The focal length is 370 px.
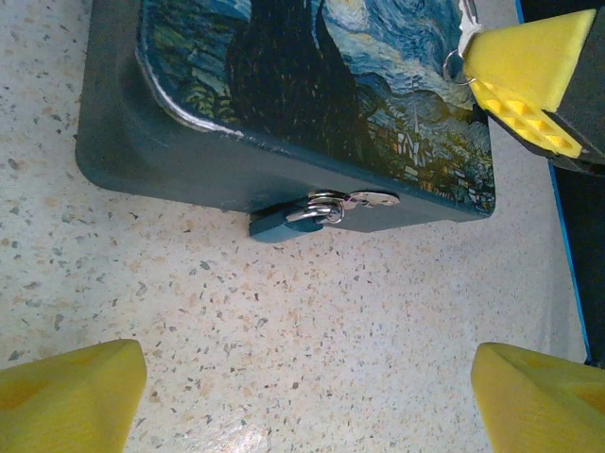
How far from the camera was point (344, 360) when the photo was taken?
0.660 feet

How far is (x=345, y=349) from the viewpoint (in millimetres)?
203

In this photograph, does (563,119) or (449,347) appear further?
(449,347)

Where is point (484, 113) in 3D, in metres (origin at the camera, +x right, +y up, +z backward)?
(0.094, 0.058, -0.189)

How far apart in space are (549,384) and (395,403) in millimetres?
177

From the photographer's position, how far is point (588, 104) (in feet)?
0.44

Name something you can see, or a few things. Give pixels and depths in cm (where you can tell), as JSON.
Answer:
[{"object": "thin silvery shackle", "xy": [319, 211], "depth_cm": 14.6}, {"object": "small silvery ring", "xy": [454, 65]}, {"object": "padlock", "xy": [282, 225], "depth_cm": 15.4}, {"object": "silvery hasp", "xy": [367, 197], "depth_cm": 13.3}]

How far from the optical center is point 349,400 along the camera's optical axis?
0.20m

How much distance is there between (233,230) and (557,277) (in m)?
0.51

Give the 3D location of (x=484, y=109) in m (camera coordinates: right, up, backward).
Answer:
(0.087, 0.056, -0.175)

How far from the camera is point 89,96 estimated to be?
12.0cm

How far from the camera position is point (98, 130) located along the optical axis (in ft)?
0.34

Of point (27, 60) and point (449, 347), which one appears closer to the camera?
point (27, 60)

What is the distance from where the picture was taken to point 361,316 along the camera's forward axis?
8.50 inches

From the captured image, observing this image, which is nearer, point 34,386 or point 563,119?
point 34,386

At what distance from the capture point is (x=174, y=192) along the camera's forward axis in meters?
0.14

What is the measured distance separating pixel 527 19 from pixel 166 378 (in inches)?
29.47
